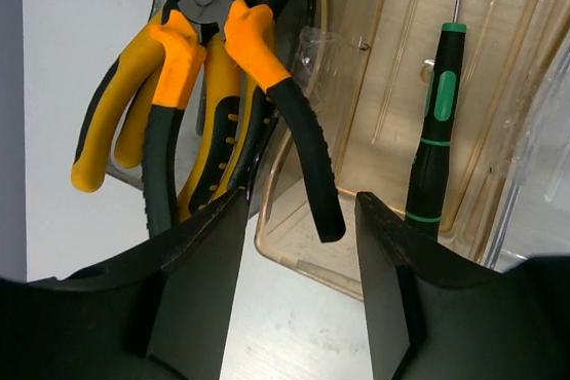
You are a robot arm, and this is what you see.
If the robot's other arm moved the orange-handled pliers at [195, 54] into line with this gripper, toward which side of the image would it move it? right
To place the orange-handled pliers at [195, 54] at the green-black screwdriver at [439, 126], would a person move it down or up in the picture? down
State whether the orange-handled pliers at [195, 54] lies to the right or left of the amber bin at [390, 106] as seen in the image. left
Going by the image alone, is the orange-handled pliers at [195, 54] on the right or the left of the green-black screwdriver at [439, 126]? left
